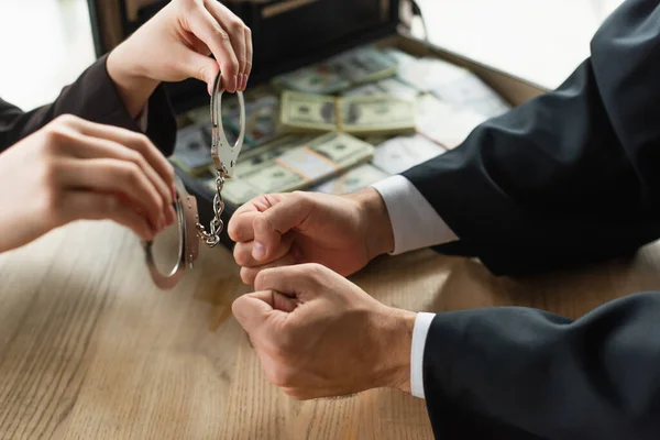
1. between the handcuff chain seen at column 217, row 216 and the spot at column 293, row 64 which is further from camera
The spot at column 293, row 64
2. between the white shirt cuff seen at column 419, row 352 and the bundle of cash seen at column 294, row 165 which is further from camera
The bundle of cash
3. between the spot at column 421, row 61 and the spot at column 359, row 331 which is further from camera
The spot at column 421, row 61
